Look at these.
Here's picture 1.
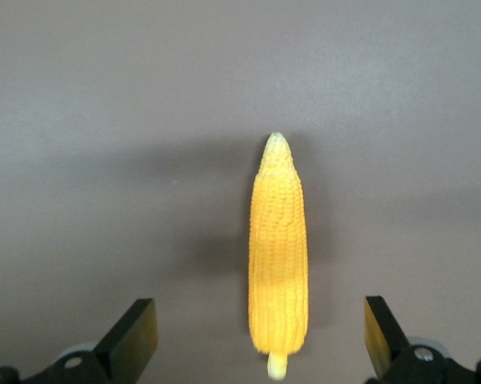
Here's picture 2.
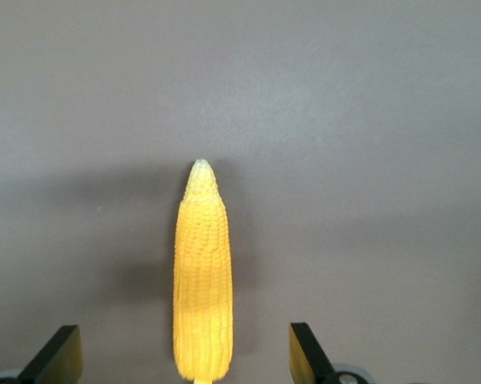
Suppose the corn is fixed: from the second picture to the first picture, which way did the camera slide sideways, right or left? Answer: left
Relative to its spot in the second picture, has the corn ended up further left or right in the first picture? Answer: right
